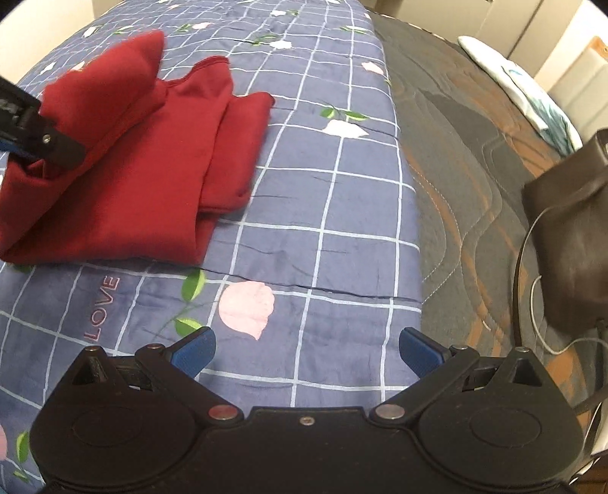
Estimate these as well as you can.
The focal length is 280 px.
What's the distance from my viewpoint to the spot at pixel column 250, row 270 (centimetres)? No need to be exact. Around 22 cm.
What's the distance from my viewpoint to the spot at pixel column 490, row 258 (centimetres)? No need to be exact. Around 31 cm.
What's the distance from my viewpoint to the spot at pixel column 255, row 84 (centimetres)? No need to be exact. Around 32 cm.
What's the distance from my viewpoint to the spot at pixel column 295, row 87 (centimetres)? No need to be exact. Around 33 cm.
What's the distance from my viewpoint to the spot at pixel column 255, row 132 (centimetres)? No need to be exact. Around 24 cm.
